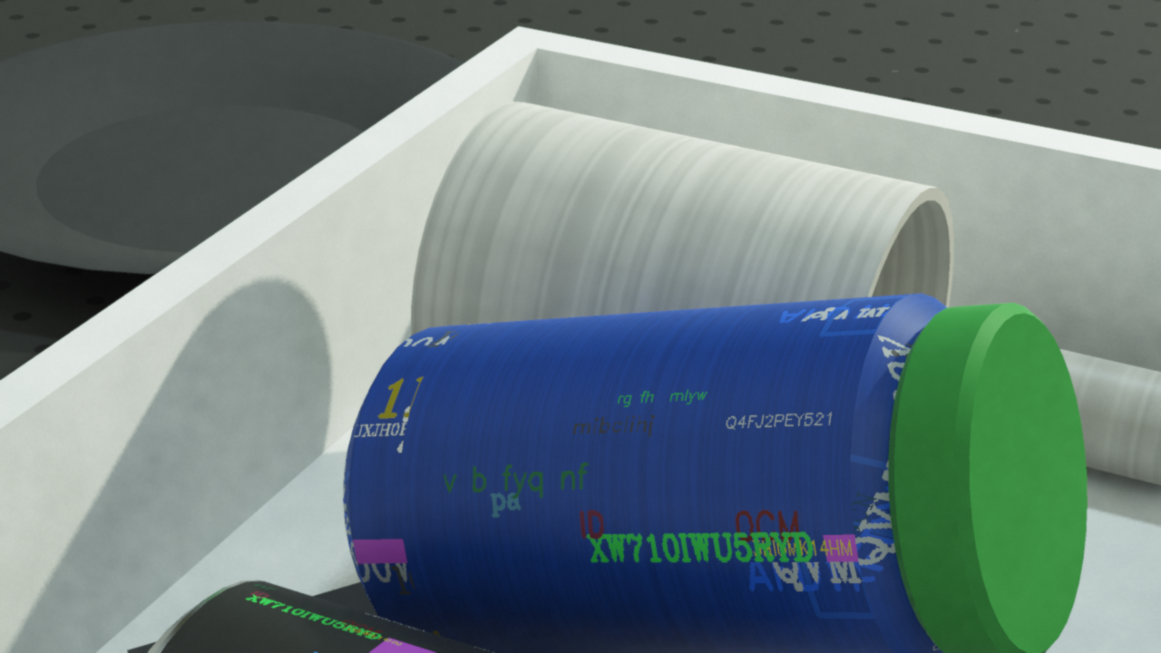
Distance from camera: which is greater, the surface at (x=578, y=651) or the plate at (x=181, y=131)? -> The plate at (x=181, y=131).
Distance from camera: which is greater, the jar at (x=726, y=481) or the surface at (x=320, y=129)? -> The surface at (x=320, y=129).
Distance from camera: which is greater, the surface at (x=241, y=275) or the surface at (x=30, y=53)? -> The surface at (x=30, y=53).
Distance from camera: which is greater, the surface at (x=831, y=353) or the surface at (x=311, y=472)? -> The surface at (x=311, y=472).
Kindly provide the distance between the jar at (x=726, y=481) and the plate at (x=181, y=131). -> 42.2 cm.
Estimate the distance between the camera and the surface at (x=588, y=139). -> 53.9 cm.
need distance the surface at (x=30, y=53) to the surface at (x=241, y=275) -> 29.8 cm.
